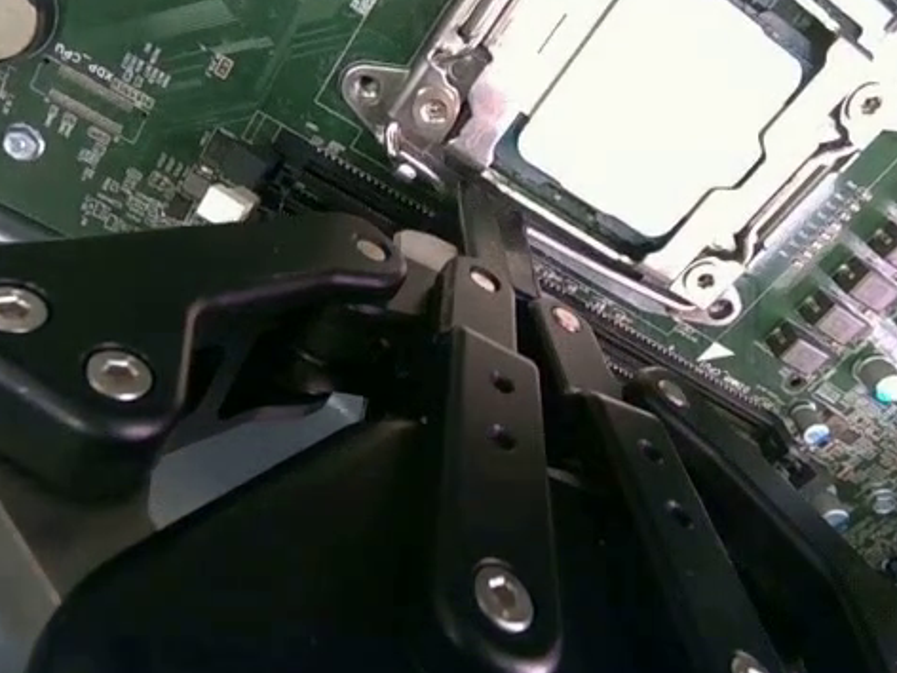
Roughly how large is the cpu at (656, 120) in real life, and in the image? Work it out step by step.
Real span ≈ 4.4 cm
Edge pixels: (593, 206), (737, 10)
Apparent span = √((737 − 593)² + (206 − 10)²) = 243 px
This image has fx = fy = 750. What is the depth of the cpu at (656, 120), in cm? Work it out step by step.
Distance from the camera = focal length × real span ÷ apparent span = 750 × 4.4 ÷ 243 = 13.6 cm
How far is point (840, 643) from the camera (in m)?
0.08
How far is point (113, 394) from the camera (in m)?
0.07
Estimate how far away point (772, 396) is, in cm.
18.9
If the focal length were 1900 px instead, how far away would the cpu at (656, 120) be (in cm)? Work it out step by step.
Distance from the camera = focal length × real span ÷ apparent span = 1900 × 4.4 ÷ 243 = 34.4 cm
